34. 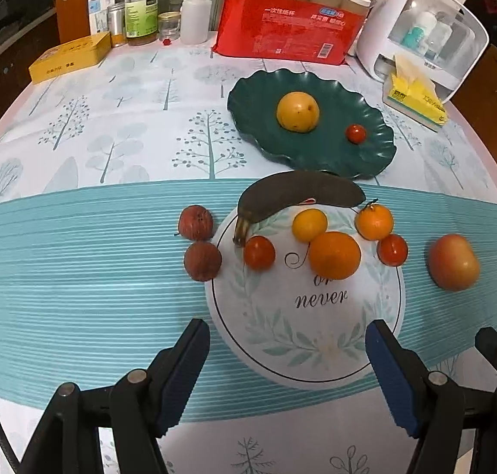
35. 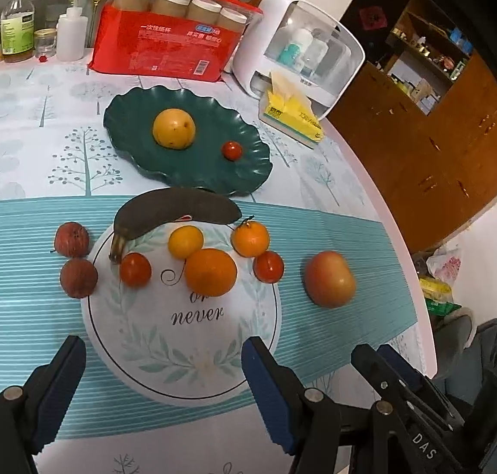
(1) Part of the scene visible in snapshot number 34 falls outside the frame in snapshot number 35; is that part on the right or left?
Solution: left
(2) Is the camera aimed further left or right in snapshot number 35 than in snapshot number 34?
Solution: right
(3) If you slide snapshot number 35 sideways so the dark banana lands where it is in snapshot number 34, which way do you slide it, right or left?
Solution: right
